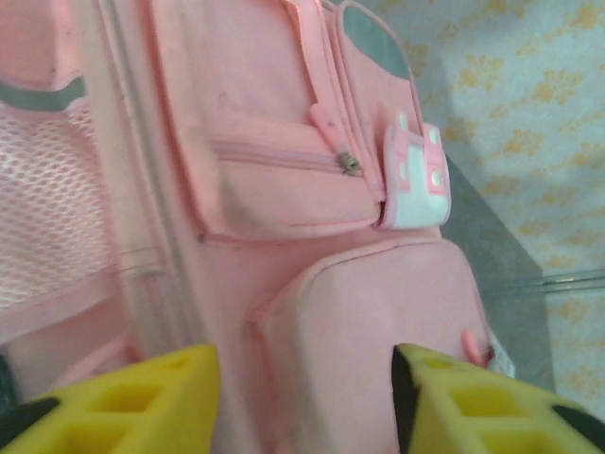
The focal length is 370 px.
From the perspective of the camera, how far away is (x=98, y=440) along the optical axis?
0.201 feet

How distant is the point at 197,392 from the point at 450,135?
567 mm

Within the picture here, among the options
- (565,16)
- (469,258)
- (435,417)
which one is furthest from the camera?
(469,258)

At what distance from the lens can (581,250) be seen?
2.339 feet

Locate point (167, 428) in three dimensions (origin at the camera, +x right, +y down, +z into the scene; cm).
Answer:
(-2.3, 3.6, 6.6)

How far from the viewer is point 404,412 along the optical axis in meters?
0.08

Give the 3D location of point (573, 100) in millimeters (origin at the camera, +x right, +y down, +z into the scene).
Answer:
(347, -160, 464)

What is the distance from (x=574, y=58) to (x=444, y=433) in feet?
1.71

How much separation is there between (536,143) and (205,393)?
1.963ft

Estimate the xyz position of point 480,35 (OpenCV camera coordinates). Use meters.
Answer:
(0.211, -0.223, 0.426)

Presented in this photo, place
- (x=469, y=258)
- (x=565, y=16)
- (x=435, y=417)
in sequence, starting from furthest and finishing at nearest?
(x=469, y=258) → (x=565, y=16) → (x=435, y=417)

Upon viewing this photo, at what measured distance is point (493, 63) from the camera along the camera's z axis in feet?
1.48

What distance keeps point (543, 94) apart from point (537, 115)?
3.5cm

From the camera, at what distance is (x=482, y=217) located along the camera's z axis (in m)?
0.62

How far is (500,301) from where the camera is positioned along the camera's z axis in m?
0.59

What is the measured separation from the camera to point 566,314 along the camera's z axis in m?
0.78

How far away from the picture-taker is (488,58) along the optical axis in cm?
44.6

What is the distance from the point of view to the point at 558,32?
404 mm

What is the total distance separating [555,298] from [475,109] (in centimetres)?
54.2

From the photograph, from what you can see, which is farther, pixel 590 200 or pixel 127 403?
pixel 590 200

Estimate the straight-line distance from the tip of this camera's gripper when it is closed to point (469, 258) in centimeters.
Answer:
52.1

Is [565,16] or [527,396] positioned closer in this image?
[527,396]

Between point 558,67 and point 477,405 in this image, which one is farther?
point 558,67

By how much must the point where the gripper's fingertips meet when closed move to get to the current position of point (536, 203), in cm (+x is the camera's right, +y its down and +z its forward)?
(41.1, -7.6, 54.4)

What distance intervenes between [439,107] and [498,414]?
0.52 m

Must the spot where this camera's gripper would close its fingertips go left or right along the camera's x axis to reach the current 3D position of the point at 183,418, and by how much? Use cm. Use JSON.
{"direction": "left", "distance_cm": 2.4}

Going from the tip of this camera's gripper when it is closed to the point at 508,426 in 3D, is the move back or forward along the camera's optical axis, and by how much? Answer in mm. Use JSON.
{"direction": "back", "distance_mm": 36}
